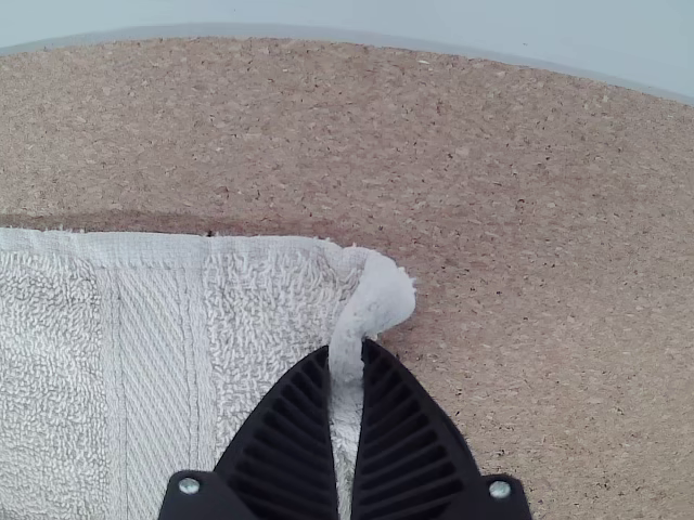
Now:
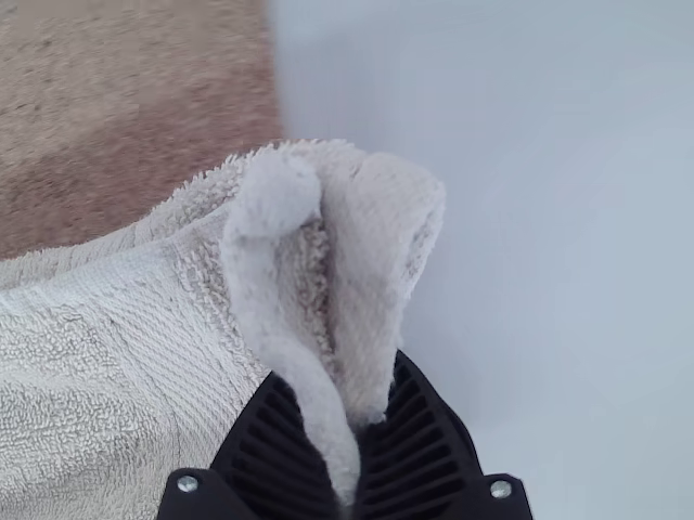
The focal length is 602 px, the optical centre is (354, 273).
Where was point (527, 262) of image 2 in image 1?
out of view
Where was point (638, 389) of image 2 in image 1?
out of view
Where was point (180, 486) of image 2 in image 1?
on the gripper
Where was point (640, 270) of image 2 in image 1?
out of view
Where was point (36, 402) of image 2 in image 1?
out of view
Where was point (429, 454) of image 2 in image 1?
on the gripper
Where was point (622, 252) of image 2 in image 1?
out of view
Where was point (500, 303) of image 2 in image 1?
out of view
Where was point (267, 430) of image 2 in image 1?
on the gripper
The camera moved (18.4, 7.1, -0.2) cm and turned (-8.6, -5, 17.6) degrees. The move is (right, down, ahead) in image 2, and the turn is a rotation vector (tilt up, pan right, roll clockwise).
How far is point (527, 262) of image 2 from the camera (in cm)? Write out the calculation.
Match in image 1: out of view, so can't triangulate
Estimated depth ~ 13.2 cm
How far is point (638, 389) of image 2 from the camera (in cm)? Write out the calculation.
Match in image 1: out of view, so can't triangulate
Estimated depth ~ 13.4 cm
